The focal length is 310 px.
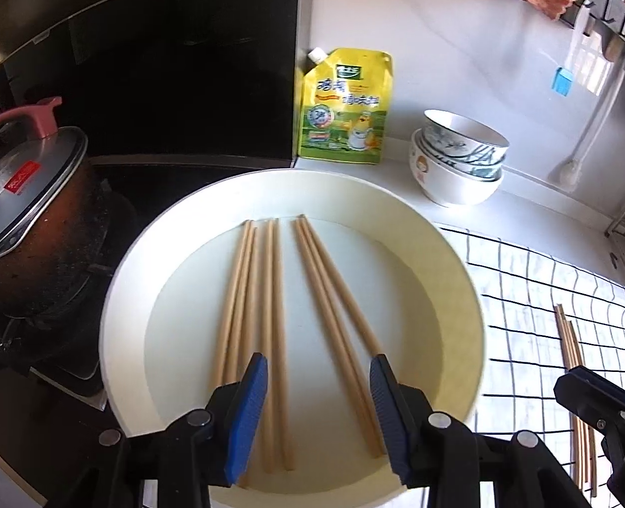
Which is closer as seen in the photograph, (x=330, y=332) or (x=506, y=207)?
(x=330, y=332)

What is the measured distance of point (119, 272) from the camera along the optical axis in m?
0.208

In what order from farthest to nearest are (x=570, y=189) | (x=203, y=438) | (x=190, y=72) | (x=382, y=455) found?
1. (x=570, y=189)
2. (x=190, y=72)
3. (x=382, y=455)
4. (x=203, y=438)

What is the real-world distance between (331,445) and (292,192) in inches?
9.36

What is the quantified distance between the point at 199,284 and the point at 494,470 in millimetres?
268

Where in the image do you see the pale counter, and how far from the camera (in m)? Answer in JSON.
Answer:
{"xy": [533, 195], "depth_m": 0.449}

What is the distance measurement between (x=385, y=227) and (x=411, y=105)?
0.775ft

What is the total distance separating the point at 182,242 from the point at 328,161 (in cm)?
26.7

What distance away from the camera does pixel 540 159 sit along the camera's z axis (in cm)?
40.7

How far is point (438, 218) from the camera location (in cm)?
39.5

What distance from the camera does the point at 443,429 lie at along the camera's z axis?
66 millimetres

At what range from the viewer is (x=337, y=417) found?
20.3 centimetres

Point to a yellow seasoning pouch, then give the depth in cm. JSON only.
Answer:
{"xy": [344, 107], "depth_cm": 41.1}

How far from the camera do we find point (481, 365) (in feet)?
0.587

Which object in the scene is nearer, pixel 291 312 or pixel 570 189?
pixel 291 312

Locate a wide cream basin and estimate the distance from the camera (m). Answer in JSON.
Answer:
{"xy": [463, 299], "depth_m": 0.228}

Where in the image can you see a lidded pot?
(15, 210)

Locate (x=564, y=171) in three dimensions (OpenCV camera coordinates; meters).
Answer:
(0.447, -0.163, 0.393)

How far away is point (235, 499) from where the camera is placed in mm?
132

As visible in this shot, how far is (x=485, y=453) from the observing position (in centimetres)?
6.0

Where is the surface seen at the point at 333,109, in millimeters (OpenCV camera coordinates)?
(30, -212, 410)
